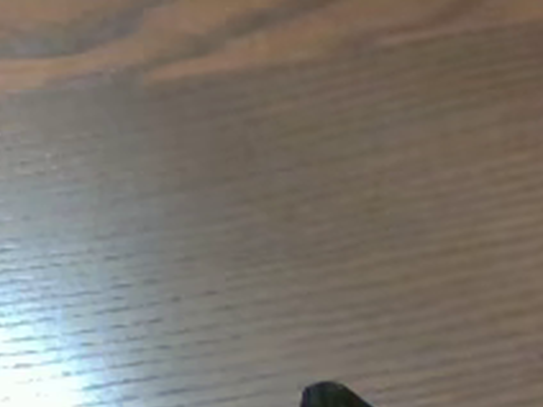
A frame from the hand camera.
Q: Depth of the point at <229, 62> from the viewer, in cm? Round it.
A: 27
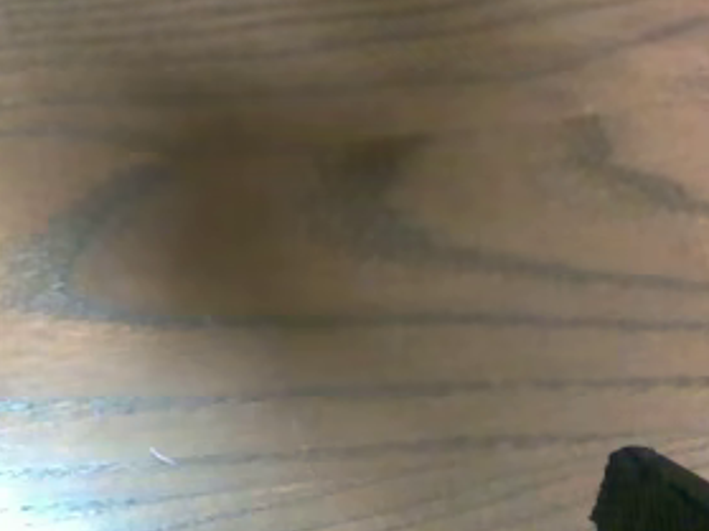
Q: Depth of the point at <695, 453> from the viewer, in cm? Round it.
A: 26
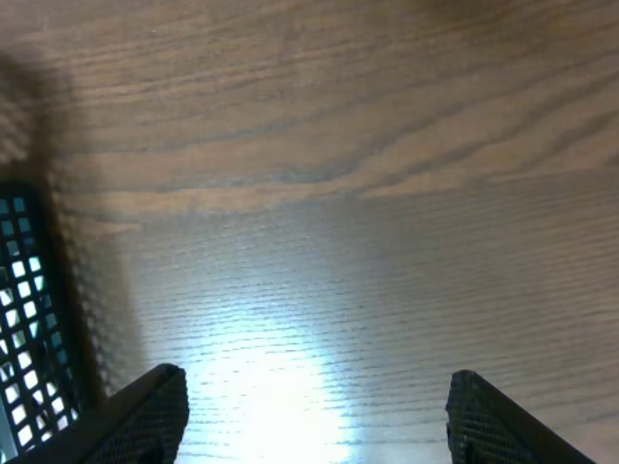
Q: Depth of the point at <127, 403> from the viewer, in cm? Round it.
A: 7
